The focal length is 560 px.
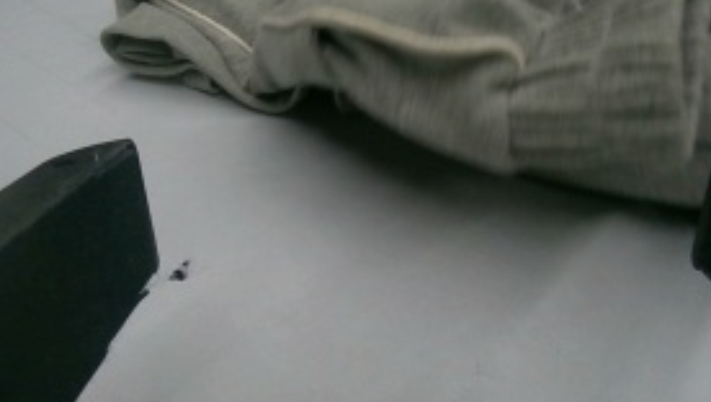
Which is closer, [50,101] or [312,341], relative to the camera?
[312,341]

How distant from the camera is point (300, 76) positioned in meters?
0.188

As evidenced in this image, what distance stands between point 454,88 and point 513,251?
0.053m

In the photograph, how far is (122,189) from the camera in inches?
3.28

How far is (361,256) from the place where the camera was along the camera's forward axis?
16.7 centimetres

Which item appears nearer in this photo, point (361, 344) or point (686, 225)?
point (361, 344)

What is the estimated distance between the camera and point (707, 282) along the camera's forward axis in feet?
0.523

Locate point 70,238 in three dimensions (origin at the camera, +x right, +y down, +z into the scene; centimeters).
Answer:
(-3.5, 0.5, 7.3)

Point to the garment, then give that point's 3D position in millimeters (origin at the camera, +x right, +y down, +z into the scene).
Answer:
[457, 29], at (30, -50, 162)

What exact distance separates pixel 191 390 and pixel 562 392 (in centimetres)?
8.9

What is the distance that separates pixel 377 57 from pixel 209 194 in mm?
71

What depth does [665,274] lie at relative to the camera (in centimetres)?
16.2

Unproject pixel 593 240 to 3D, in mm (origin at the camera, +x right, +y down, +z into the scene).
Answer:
(76, 13, 172)

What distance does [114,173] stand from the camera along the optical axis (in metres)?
0.082

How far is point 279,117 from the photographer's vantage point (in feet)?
0.734

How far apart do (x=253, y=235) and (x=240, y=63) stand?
0.290 feet

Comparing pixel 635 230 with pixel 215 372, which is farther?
pixel 635 230

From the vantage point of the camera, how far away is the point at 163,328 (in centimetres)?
14.8
